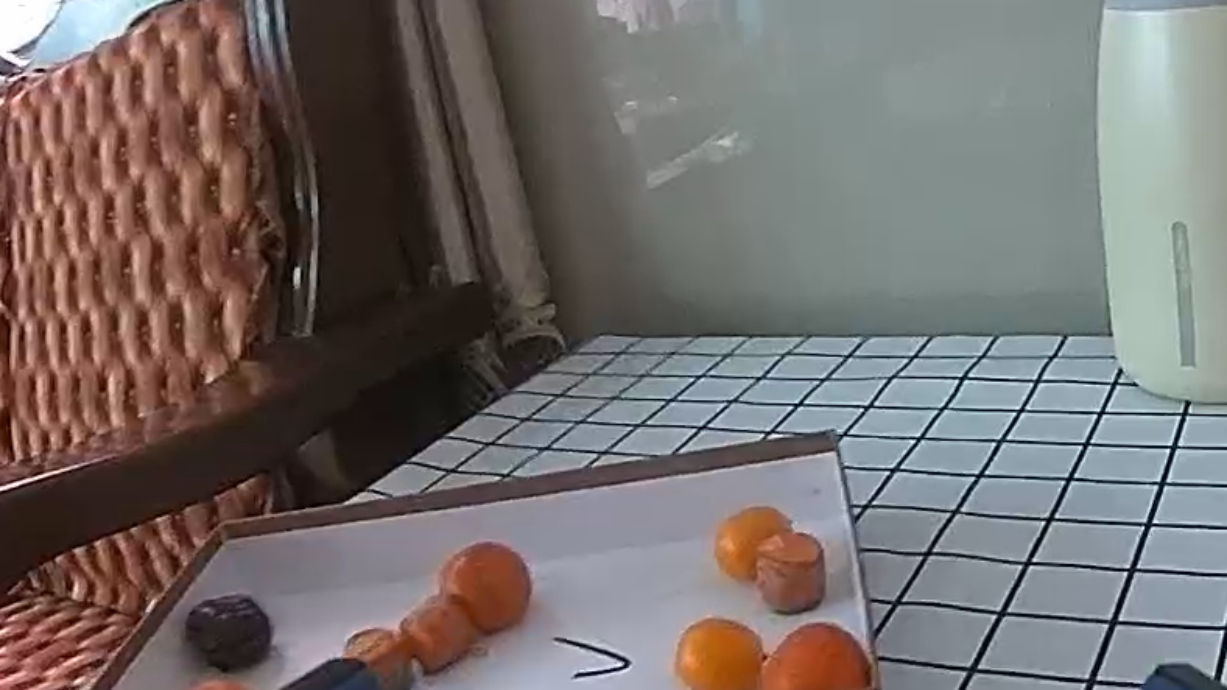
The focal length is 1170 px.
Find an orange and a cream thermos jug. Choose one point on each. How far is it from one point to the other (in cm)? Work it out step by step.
Orange: pixel (812, 659), depth ≈ 40.1 cm
Cream thermos jug: pixel (1219, 223), depth ≈ 56.5 cm
Difference in the image plane ≈ 28.4 cm
Depth difference = 56.5 - 40.1 = 16.4 cm
Distance = sqrt(difference in the image plane^2 + depth difference^2) = sqrt(28.4^2 + 16.4^2) = 32.8 cm
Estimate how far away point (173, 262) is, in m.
0.850
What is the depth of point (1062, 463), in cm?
58.1
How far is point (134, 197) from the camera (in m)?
0.874
